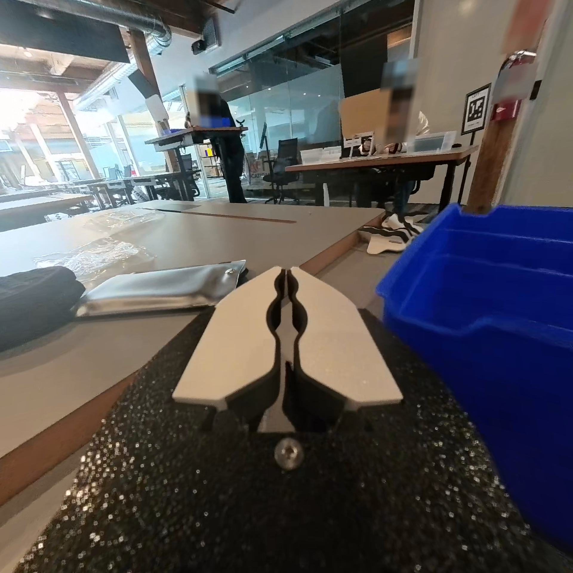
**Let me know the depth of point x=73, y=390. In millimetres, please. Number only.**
184

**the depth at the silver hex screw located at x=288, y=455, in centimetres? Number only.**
5.3

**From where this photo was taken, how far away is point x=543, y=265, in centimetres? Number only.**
21.7

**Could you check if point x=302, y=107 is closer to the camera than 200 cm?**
No

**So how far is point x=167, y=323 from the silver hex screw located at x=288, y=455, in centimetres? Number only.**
23.2

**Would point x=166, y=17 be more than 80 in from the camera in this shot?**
Yes

